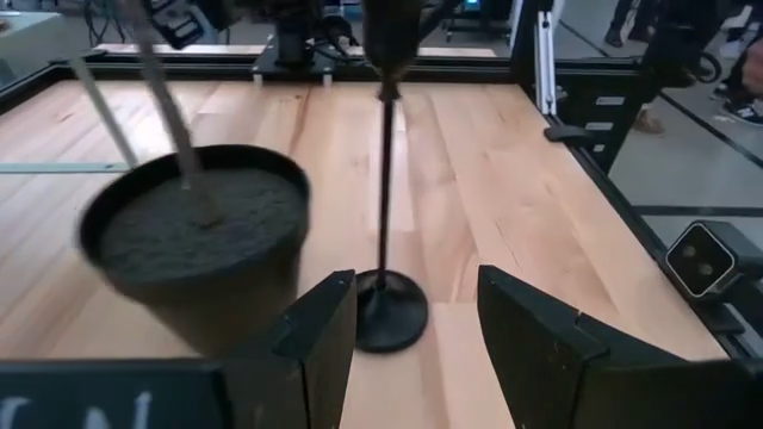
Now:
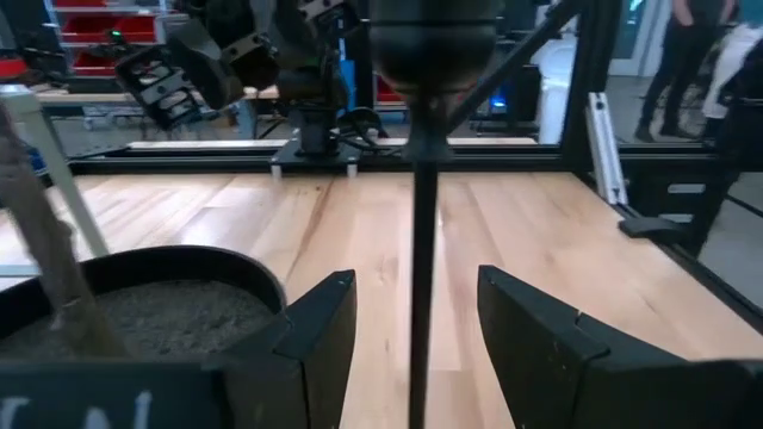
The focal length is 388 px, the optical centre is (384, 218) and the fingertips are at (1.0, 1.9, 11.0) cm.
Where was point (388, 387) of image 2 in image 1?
[363, 239]
